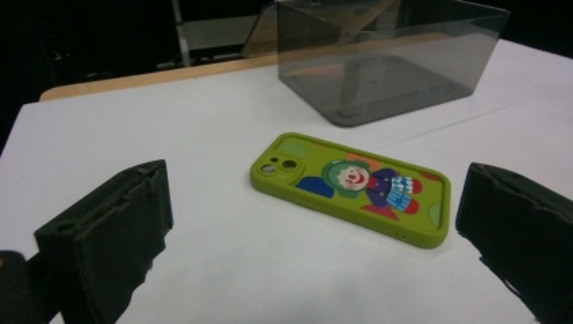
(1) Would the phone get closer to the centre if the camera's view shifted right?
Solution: yes
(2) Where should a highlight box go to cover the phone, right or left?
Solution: right
